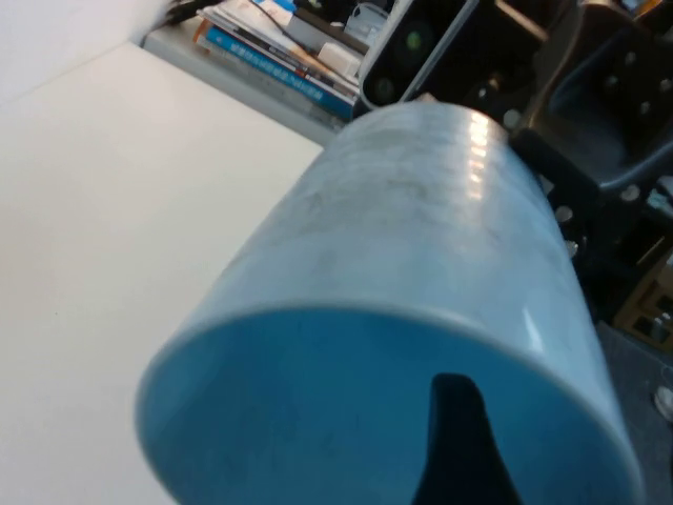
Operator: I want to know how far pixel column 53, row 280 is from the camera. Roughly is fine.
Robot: Approx. 48 centimeters.
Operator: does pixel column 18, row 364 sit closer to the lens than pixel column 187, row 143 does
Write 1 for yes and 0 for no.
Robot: 1
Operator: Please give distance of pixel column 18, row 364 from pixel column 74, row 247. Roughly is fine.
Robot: Approx. 14 centimeters.
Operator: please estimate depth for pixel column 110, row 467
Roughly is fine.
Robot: Approx. 38 centimeters.
